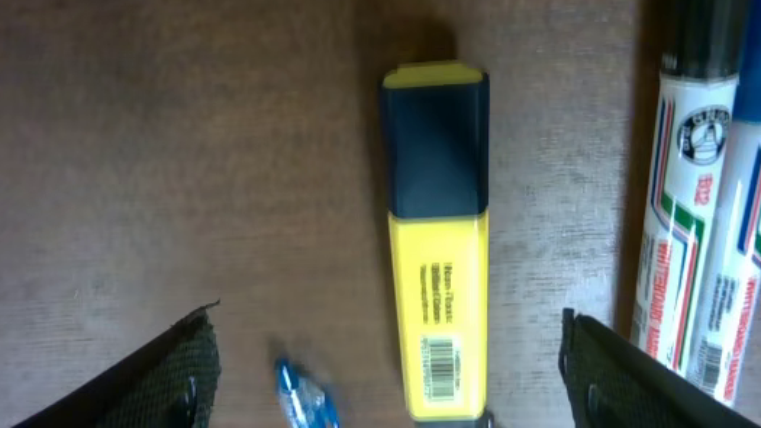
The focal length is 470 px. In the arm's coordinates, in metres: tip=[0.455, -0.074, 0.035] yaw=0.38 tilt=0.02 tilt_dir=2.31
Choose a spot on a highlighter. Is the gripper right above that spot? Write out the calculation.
Highlighter: pixel (437, 254)
Where the gripper would land: (393, 258)
Error right in the image: about 0.010 m
Error up in the image: about 0.001 m
Image right, in the arm's axes = (cos(yaw), sin(yaw)) = (cos(0.38), sin(0.38)) = (0.929, 0.371)
Image up, in the arm's axes = (-sin(yaw), cos(yaw)) = (-0.371, 0.929)
Move = error right * image right + error up * image up = 0.010 * (0.929, 0.371) + 0.001 * (-0.371, 0.929) = (0.009, 0.005) m
New position = tip + move = (0.455, -0.074) + (0.009, 0.005) = (0.464, -0.069) m
Length of the move = sqrt(0.009^2 + 0.005^2) = 0.010 m
Lined up (within 0.02 m)? 0.010 < 0.02, so yes
